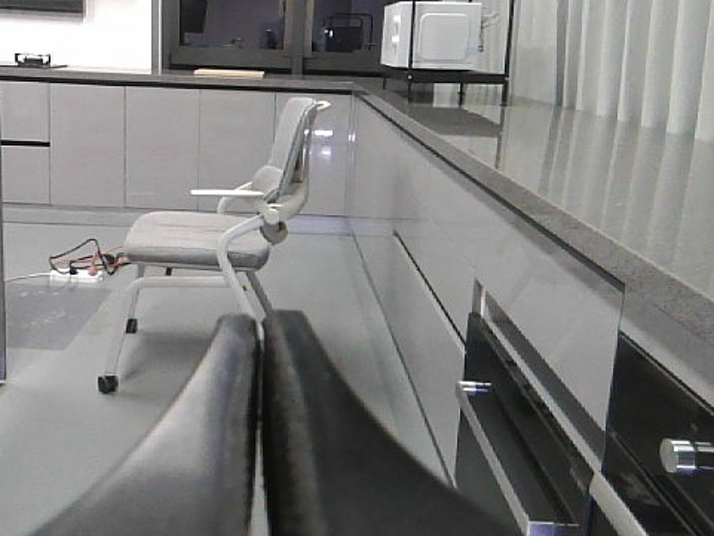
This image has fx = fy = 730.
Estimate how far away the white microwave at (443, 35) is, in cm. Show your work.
Physical size ≈ 37.4 cm
Edge pixels: (383, 35), (480, 35)
Size in the image = 480 − 383 = 97 px
Distance from the camera = focal length × physical size / size in the image = 730 × 37.4 / 97 = 281.5 cm
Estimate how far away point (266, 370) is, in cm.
10.3
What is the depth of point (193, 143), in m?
3.919
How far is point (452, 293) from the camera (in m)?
1.611
